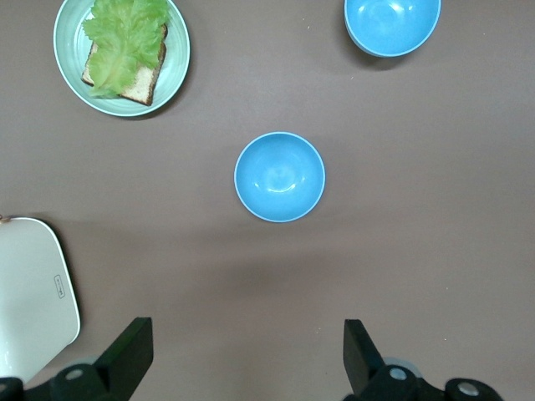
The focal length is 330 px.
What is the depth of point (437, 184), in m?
0.534
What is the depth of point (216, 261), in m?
0.553
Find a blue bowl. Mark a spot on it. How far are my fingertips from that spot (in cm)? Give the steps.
Where the fingertips would meet: at (249, 326), depth ≈ 16.4 cm
Blue bowl: at (279, 171), depth ≈ 52.3 cm
Forward = object depth - fingertip depth = 52.3 - 16.4 = 35.9 cm
Right of the fingertips ≈ 2.6 cm
Down from the fingertips ≈ -11.5 cm
Straight-line distance = sqrt(forward^2 + right^2 + down^2) = sqrt(35.9^2 + 2.6^2 + (-11.5)^2) = 37.8 cm
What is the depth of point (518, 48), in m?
0.497
